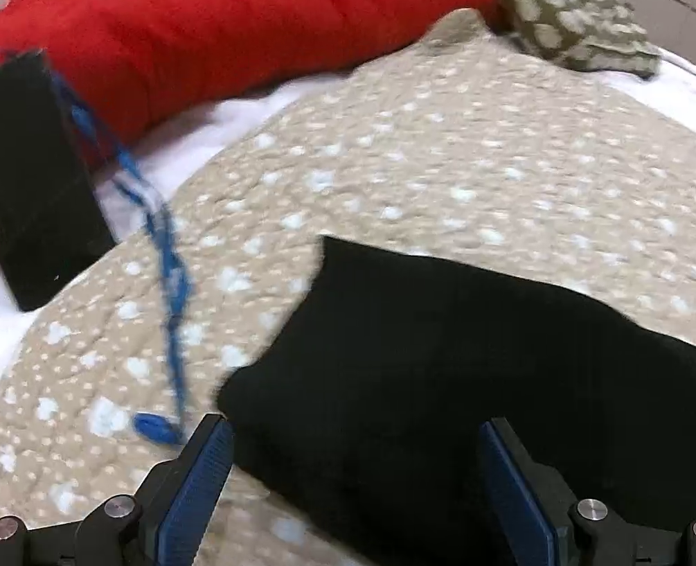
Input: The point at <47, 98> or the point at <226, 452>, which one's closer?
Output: the point at <226, 452>
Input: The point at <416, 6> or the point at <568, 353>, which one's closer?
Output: the point at <568, 353>
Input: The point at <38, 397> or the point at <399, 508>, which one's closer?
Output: the point at <399, 508>
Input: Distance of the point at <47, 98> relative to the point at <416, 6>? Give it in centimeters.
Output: 41.2 cm
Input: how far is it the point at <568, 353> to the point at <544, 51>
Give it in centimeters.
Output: 57.0 cm
